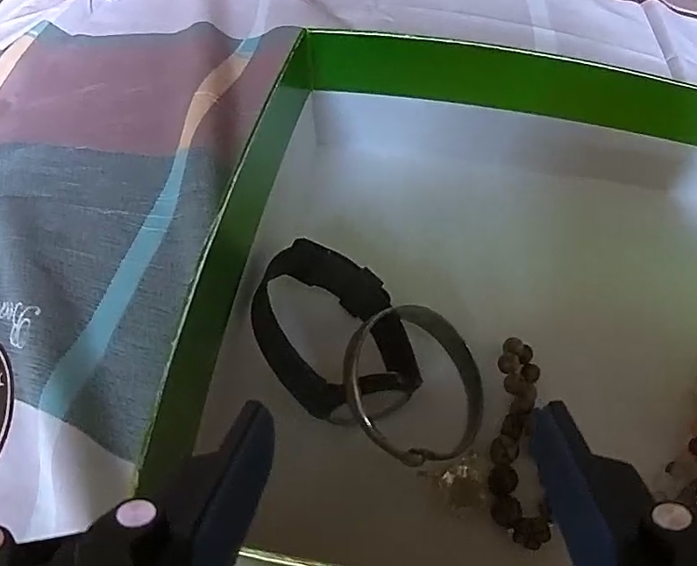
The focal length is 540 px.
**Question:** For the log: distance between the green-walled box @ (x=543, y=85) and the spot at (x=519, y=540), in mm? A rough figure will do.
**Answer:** approximately 193 millimetres

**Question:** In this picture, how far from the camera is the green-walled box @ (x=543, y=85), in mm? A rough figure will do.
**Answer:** approximately 222 millimetres

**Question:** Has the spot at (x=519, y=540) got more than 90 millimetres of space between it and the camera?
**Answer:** yes

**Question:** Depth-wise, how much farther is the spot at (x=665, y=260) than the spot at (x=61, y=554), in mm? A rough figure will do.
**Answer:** approximately 168 millimetres

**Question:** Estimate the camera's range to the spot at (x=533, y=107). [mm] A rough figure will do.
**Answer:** approximately 234 millimetres

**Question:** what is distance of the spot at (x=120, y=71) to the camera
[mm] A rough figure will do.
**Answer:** approximately 341 millimetres

